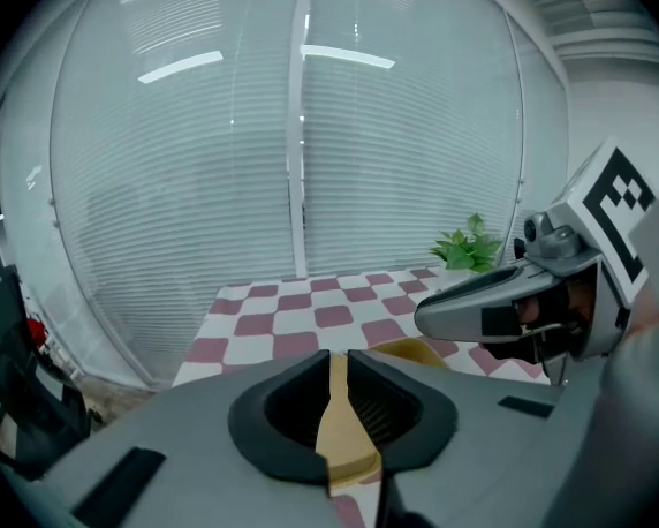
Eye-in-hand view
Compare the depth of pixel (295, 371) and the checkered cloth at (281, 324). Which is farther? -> The checkered cloth at (281, 324) is farther.
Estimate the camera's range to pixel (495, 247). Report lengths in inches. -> That's 12.0 inches.
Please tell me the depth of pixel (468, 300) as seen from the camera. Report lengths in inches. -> Approximately 3.6 inches.
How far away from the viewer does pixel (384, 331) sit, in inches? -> Depth: 13.1 inches.
